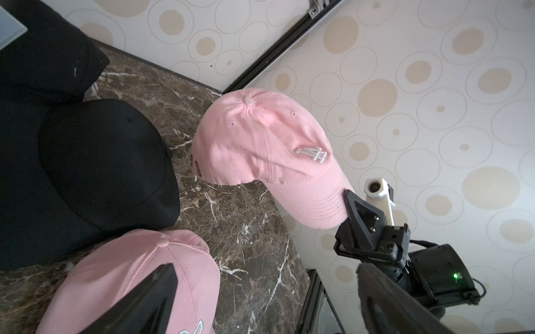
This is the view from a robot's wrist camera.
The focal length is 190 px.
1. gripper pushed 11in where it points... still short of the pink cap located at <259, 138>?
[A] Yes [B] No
B
